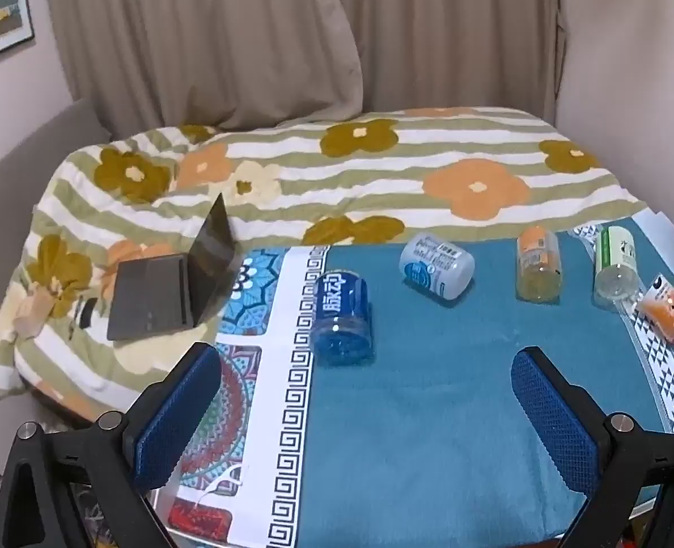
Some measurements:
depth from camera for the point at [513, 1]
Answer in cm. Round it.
94 centimetres.
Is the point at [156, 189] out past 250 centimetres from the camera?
No.
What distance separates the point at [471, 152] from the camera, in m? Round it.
0.95 metres.
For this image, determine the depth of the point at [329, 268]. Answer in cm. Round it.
48 centimetres.
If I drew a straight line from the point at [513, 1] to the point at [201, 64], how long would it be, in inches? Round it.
53 inches.
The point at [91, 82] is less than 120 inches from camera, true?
Yes.
